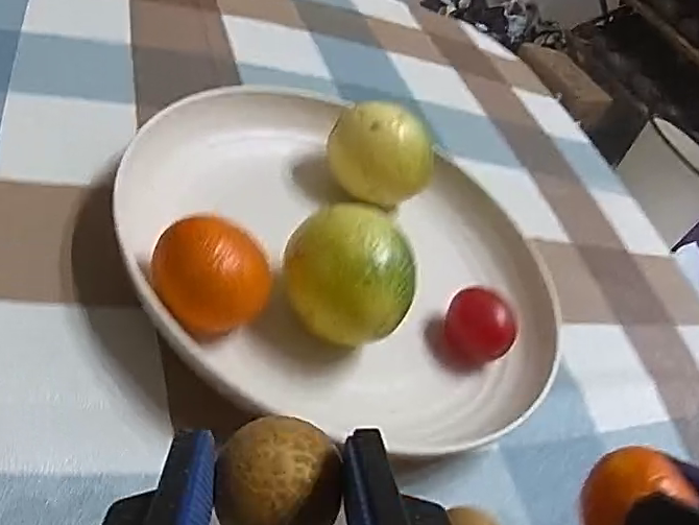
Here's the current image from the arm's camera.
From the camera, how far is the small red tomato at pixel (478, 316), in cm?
Somewhere near 25.0 cm.

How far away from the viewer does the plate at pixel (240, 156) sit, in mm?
About 299 mm from the camera.

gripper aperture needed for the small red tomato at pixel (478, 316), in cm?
Somewhere near 3.1 cm.

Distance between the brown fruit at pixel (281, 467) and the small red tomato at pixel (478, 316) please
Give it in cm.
My estimate is 14.9 cm.

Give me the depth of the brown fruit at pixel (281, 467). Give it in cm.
Close to 12.6 cm.

